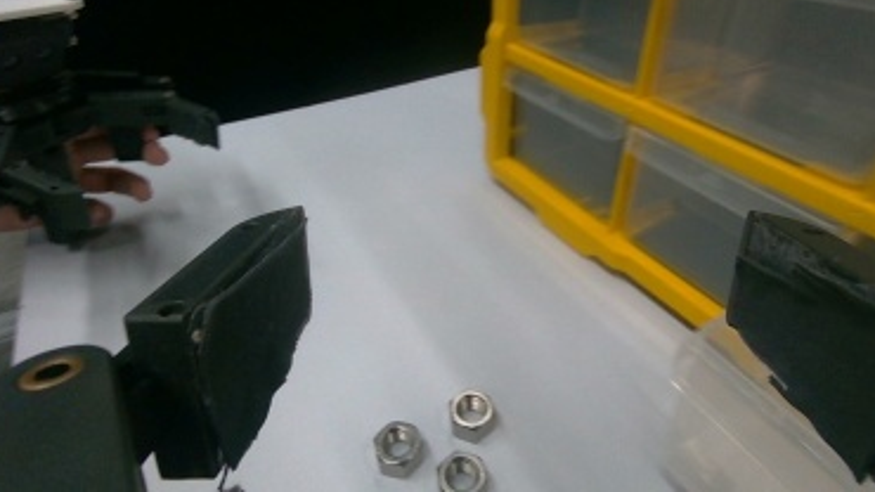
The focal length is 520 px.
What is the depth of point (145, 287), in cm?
33.4
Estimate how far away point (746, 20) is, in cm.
23.1
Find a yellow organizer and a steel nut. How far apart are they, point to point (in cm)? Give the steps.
Yellow organizer: at (727, 72), depth ~ 24.5 cm
Steel nut: at (396, 438), depth ~ 24.4 cm
Offset across the image ~ 23.6 cm
Depth offset = 24.5 - 24.4 = 0.1 cm
Total distance = sqrt(offset across the image**2 + depth offset**2) = sqrt(23.6**2 + 0.1**2) = 23.6 cm
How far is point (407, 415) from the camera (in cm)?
26.0
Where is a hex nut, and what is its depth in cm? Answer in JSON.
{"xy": [452, 467], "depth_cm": 23.6}
